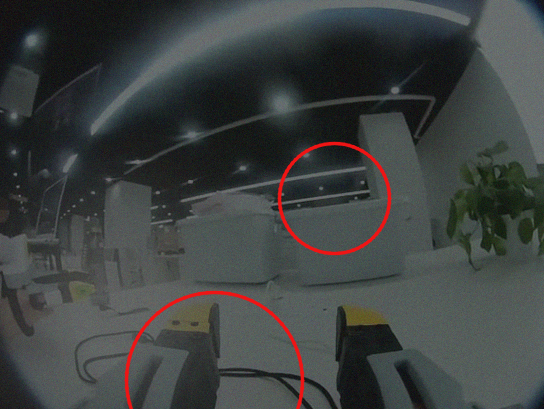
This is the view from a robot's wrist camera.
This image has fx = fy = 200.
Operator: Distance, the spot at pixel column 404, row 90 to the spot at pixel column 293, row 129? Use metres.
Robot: 2.15 m
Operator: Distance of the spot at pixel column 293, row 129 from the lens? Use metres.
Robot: 3.59 m
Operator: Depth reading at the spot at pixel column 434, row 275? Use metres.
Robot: 0.39 m
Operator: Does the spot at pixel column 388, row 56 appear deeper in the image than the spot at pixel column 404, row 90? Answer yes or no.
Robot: no
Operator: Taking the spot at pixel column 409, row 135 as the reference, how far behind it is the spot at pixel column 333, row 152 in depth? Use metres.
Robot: 2.05 m
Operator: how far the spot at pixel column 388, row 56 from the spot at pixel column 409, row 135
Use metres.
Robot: 1.23 m
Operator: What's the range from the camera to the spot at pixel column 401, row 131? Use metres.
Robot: 2.38 m
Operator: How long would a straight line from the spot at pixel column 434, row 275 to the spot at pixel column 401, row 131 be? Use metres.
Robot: 2.80 m
